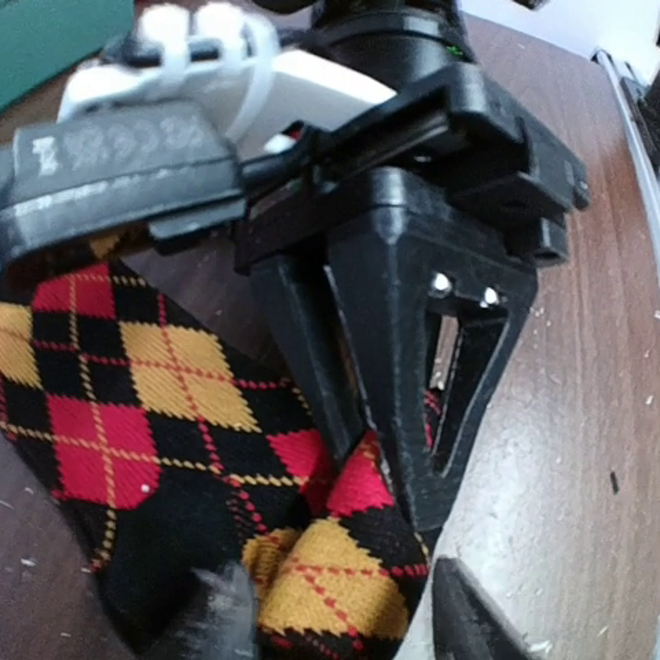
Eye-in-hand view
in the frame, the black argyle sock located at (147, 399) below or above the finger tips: Above.
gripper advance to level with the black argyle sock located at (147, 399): 6.0 centimeters.
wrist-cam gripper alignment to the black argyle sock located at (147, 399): Left: 6.5 centimeters, up: 0.9 centimeters.
